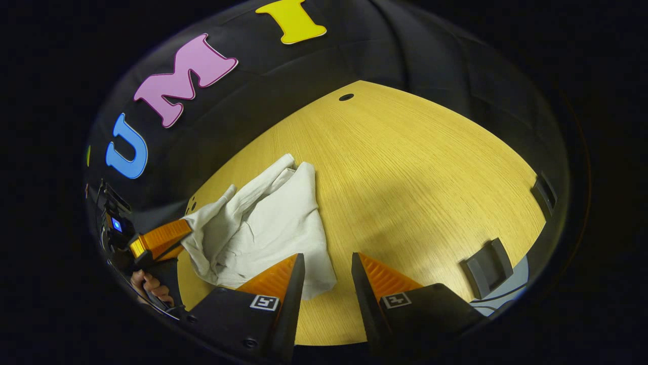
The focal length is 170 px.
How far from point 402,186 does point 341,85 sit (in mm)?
571

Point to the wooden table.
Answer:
(430, 167)

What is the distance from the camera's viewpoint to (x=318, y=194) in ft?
0.903

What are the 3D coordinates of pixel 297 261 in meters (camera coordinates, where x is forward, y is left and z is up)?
(0.134, 0.026, -0.078)

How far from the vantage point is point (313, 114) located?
49.0cm

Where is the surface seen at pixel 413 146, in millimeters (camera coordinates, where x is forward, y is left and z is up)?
(231, -146, 76)

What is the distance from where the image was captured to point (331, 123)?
0.399m

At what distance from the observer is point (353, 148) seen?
301 mm

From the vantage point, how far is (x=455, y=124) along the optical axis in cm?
20.3

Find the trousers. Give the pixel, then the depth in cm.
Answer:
(268, 228), 26.5 cm

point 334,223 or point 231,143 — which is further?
point 231,143

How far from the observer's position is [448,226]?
142 millimetres

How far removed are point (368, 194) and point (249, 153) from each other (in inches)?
19.84

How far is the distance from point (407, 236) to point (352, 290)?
0.322 ft

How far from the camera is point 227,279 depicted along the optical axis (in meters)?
0.228

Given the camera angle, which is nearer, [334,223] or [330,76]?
[334,223]

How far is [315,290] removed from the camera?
16.8 cm

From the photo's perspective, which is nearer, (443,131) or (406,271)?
(406,271)

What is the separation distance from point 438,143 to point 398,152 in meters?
0.073
